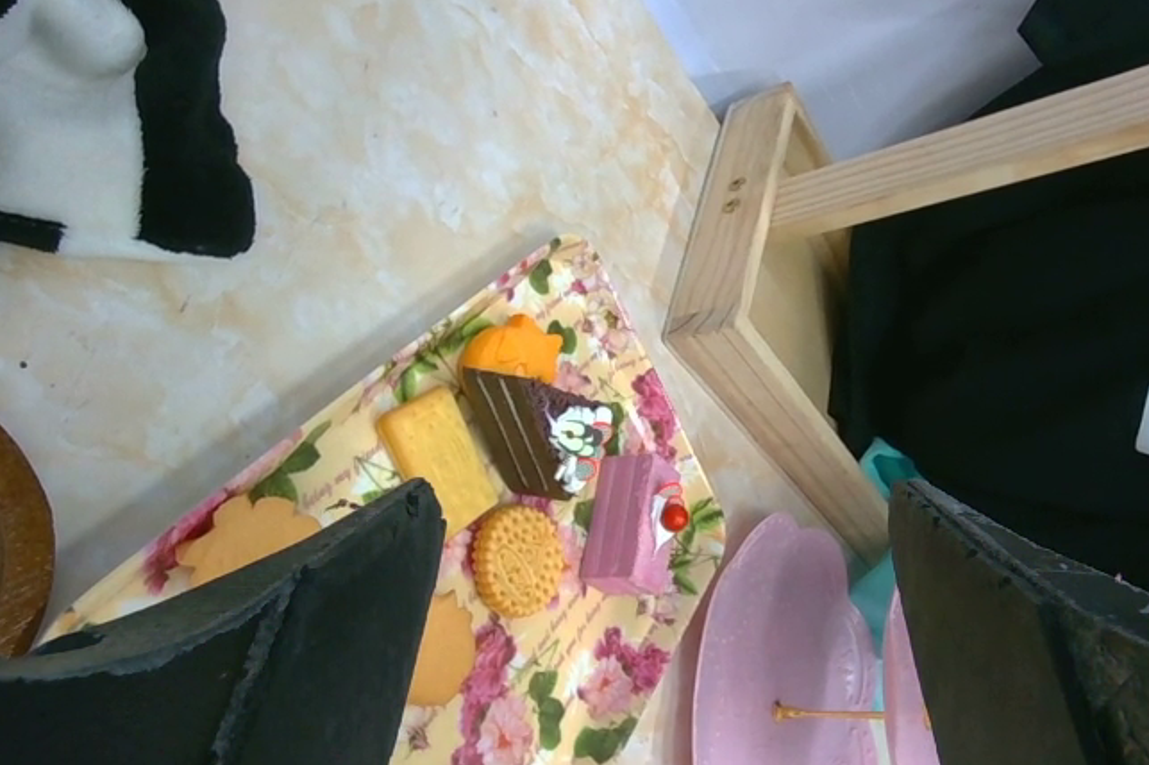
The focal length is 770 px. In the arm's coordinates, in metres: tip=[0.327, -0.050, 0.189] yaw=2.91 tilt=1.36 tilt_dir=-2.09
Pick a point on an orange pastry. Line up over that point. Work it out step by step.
Orange pastry: pixel (510, 347)
Going straight down, the gripper lands at: (223, 564)
Offset right in the image ≈ 0.095 m
Offset up in the image ≈ 0.104 m
Image right, in the arm's axes = (cos(yaw), sin(yaw)) = (cos(2.91), sin(2.91)) = (-0.973, 0.230)
Image up, in the arm's axes = (-sin(yaw), cos(yaw)) = (-0.230, -0.973)
Move = offset right · image right + offset up · image up = 0.095 · (-0.973, 0.230) + 0.104 · (-0.230, -0.973) = (-0.116, -0.079) m
New position = tip + move = (0.327, -0.050) + (-0.116, -0.079) = (0.211, -0.129) m
Distance to move = √((-0.116)² + (-0.079)²) = 0.140 m
Already lined up (within 0.02 m)? 0.140 ≥ 0.02, so no
